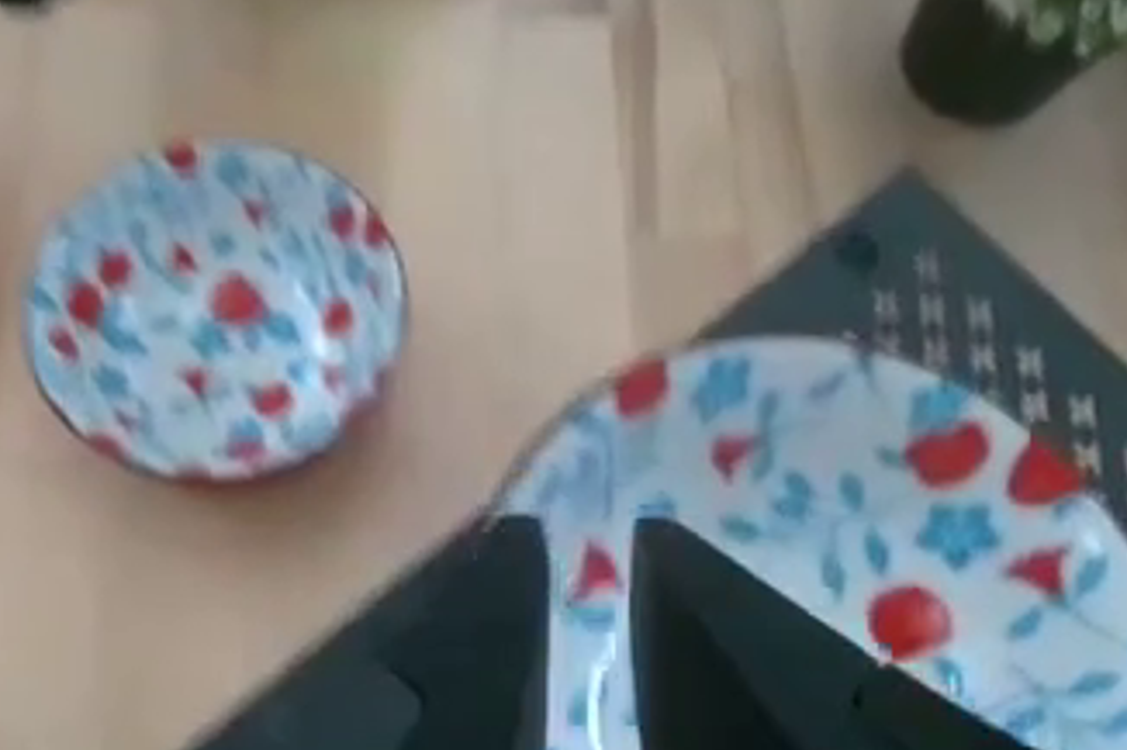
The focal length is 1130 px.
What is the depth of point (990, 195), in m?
0.464
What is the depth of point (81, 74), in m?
0.461
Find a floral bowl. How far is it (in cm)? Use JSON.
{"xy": [219, 285], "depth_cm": 40.9}
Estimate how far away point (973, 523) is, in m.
0.202
